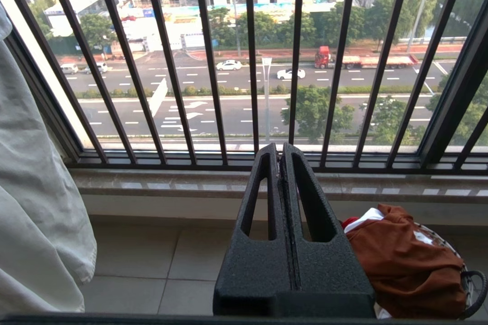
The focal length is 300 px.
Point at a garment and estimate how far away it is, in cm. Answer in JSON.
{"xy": [412, 268], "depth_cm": 72.5}
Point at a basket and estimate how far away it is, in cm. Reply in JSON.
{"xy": [473, 306], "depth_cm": 70.8}
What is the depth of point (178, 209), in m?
1.315
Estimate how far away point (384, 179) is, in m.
1.146
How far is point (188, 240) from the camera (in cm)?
129.4
